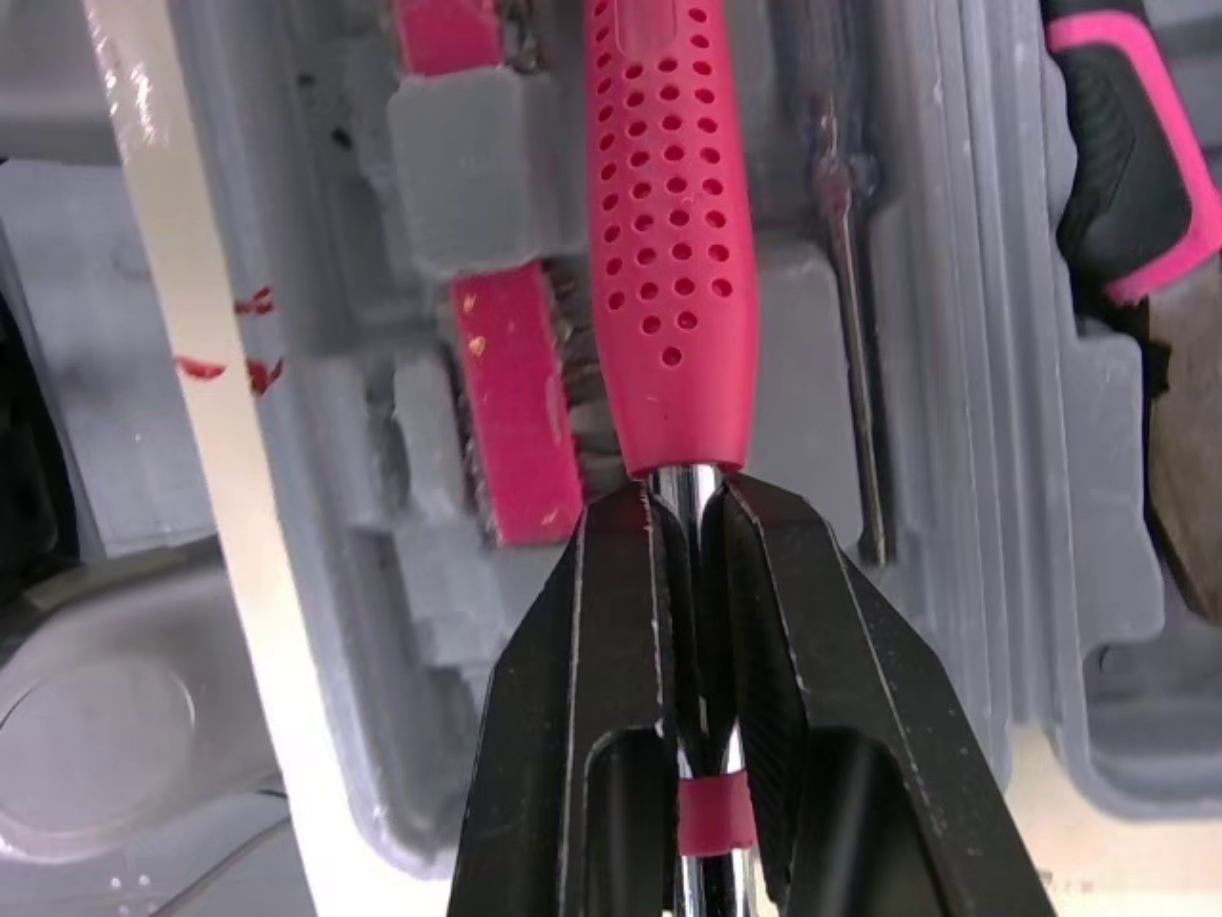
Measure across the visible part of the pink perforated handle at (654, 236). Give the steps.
True size ≈ 2.2 cm
Opposite edges: (591, 239), (753, 233)
Apparent size = sqrt((753 - 591)^2 + (239 - 233)^2) = 162 px
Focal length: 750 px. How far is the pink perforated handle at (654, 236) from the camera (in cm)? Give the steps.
Depth = focal length * true size / apparent size = 750 * 2.2 / 162 = 10.2 cm
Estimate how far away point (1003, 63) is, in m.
0.108
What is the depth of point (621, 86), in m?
0.101
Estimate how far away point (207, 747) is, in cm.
26.9
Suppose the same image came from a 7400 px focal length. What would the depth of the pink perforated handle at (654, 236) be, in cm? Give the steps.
Depth = focal length * true size / apparent size = 7400 * 2.2 / 162 = 100.5 cm
